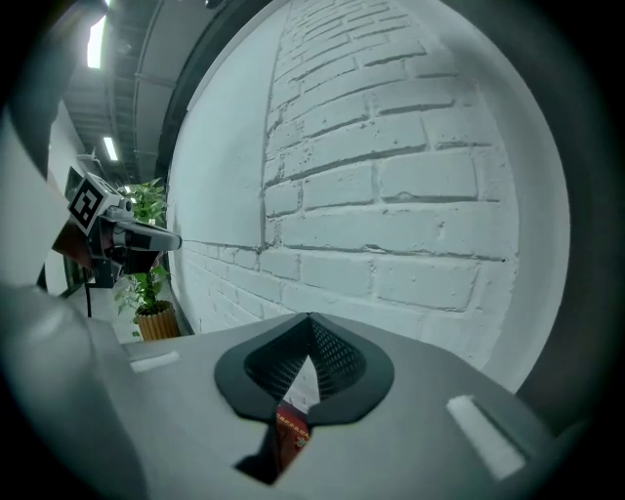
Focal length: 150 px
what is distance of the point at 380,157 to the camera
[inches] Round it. 6 inches
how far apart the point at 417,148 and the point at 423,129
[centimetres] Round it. 3 centimetres
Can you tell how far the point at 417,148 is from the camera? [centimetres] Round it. 14 centimetres
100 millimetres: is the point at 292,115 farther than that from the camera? yes
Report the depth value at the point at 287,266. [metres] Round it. 0.27 metres
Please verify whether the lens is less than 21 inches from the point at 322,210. yes
